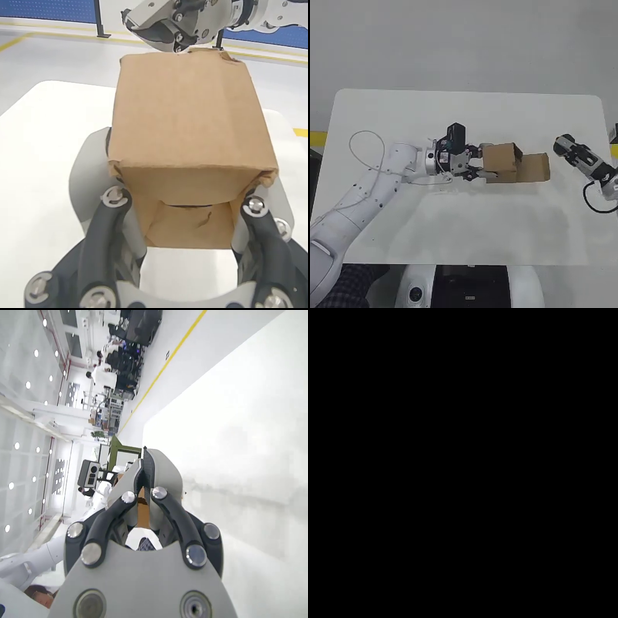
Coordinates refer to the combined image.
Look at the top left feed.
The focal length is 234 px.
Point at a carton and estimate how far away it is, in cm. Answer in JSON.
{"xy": [187, 117], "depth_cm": 10.5}
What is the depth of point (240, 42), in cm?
287.1
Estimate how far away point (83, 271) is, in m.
0.07
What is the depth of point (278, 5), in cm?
28.6
